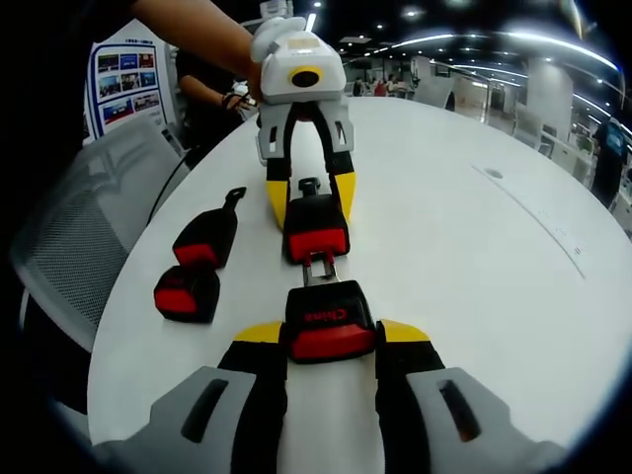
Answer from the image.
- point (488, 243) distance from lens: 16.4cm
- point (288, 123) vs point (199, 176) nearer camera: Point (288, 123)
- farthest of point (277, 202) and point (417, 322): Point (277, 202)
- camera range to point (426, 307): 13.0cm
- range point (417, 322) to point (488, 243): 12.4cm
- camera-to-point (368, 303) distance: 14.0cm
